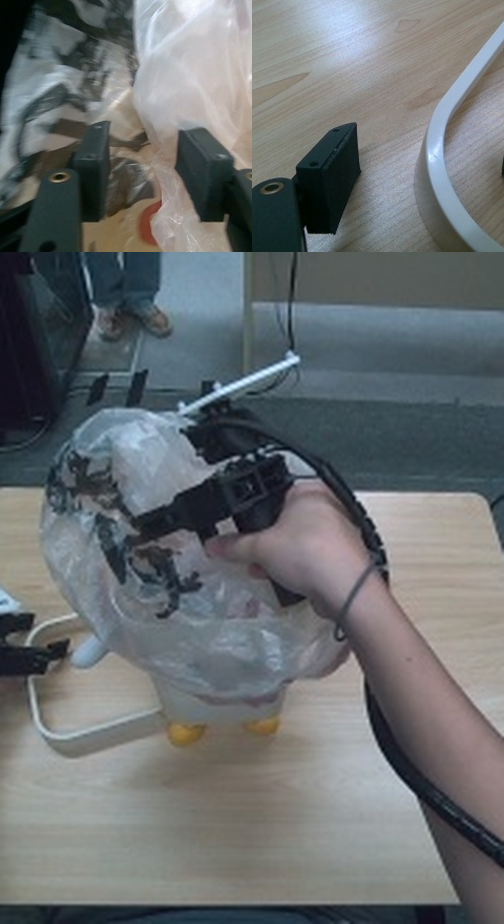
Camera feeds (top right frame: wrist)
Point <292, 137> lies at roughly 0.121 meters from the camera.
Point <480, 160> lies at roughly 0.104 meters from the camera.
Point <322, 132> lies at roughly 0.121 meters from the camera.
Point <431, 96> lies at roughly 0.125 meters from the camera.
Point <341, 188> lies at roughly 0.077 meters from the camera.
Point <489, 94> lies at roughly 0.122 meters from the camera.
